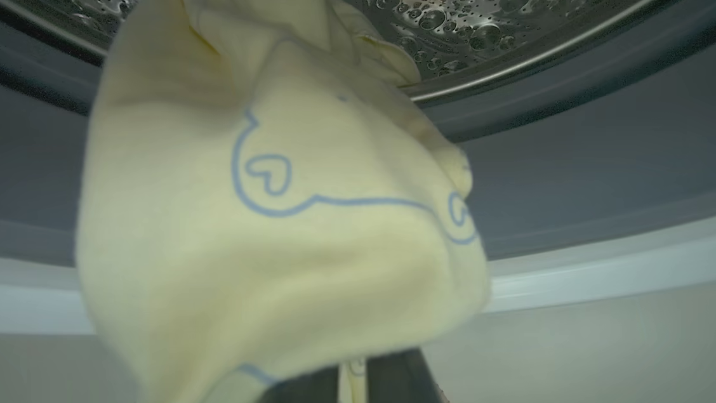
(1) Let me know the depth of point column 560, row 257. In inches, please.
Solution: 7.5
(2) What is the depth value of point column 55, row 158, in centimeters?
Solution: 13.4
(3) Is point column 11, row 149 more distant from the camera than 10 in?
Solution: No
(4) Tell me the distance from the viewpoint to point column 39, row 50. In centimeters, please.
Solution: 13.4
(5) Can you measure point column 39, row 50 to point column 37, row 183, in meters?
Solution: 0.066
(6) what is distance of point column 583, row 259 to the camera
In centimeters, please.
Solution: 18.5
